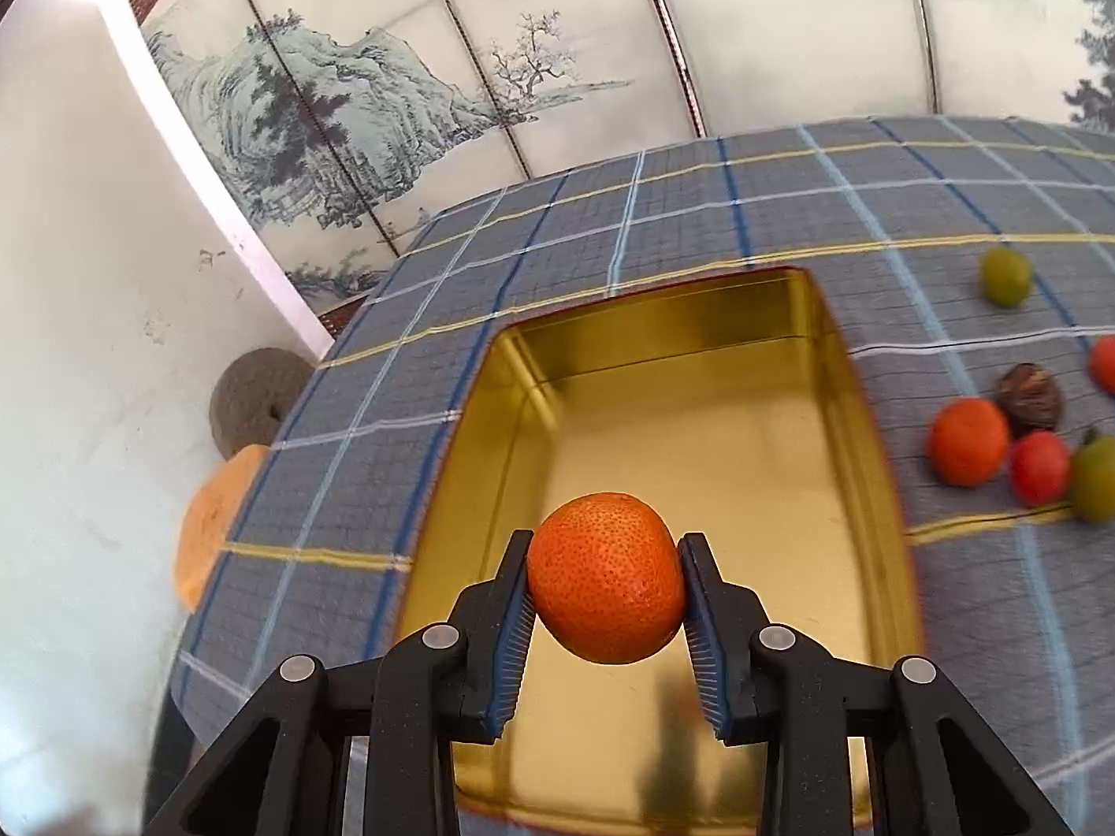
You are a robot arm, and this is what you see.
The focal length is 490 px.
width across the orange tangerine at [606, 575] (m): 0.032
the empty gold tin at [841, 374]-the painted screen at [525, 43] closer to camera: empty gold tin
